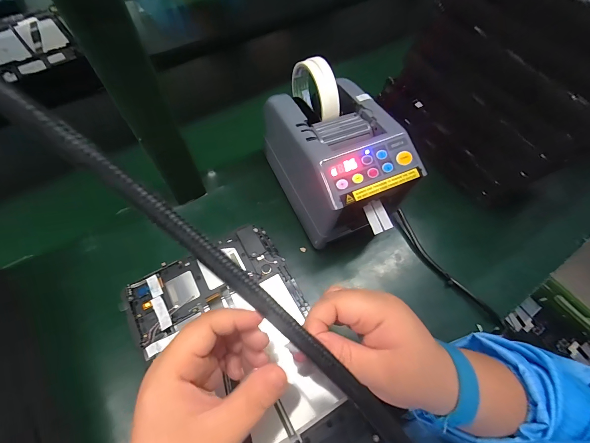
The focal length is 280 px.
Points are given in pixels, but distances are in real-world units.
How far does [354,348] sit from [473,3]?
39.2 centimetres

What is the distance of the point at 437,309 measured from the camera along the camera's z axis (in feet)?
1.10

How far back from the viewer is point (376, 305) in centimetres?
18.5

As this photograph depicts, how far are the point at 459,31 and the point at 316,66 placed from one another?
0.20m

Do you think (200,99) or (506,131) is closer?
(506,131)

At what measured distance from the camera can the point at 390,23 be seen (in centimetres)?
105.0

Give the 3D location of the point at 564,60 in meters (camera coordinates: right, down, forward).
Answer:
(0.265, -0.158, 0.277)

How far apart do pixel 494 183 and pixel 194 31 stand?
120.3 centimetres

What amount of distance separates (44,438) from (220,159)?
4.282 ft

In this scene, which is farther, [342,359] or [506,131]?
[506,131]

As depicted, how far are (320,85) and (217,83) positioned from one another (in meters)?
1.16

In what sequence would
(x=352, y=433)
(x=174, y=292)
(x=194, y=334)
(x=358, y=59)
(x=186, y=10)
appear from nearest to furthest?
(x=194, y=334)
(x=352, y=433)
(x=174, y=292)
(x=186, y=10)
(x=358, y=59)

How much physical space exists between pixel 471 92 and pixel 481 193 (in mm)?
135

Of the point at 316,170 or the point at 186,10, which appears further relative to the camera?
the point at 186,10

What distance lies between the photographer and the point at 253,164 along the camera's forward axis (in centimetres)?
42.8

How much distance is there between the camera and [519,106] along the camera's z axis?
31.9 cm

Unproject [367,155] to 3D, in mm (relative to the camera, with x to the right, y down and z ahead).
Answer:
(69, -63, 269)

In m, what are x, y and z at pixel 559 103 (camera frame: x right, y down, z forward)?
(0.275, -0.123, 0.293)

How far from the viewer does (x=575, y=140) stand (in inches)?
12.00

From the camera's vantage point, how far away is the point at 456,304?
33.5 centimetres

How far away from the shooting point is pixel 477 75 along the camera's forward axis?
0.34 m

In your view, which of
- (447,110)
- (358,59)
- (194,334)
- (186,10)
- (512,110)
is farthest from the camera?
(358,59)

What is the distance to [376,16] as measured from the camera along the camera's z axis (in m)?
1.07
